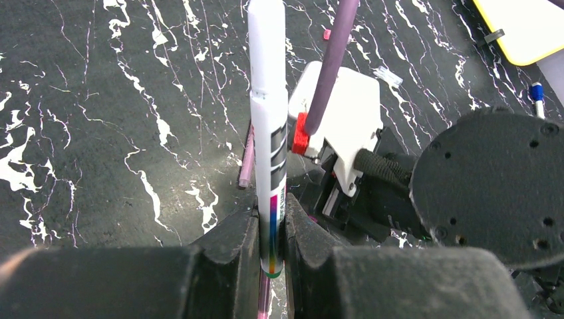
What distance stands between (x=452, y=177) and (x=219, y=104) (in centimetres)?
25.8

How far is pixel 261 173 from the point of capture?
3.52 inches

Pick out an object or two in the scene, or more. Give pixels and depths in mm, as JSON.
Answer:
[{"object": "whitish pen", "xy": [269, 126], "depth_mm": 77}]

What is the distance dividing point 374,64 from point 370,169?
0.978 feet

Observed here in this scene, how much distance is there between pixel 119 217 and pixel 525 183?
0.283m

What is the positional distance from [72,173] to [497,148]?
0.304m

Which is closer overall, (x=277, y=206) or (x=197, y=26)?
(x=277, y=206)

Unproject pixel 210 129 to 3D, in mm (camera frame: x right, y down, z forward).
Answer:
(-71, -35, 310)

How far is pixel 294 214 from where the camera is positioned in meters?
0.107

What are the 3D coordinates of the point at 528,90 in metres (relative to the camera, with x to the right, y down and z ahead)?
(0.483, -0.139, 0.545)

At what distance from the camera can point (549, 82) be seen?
579mm

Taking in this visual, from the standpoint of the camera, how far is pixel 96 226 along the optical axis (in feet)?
0.825

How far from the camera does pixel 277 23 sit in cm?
6.1

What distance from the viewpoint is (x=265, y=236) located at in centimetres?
11.0

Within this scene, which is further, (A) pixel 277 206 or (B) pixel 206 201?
(B) pixel 206 201

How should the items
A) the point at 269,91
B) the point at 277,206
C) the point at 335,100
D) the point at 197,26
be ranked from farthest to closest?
1. the point at 197,26
2. the point at 335,100
3. the point at 277,206
4. the point at 269,91

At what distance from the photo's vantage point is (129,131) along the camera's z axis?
0.281 metres

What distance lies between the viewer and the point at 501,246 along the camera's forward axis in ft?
0.316
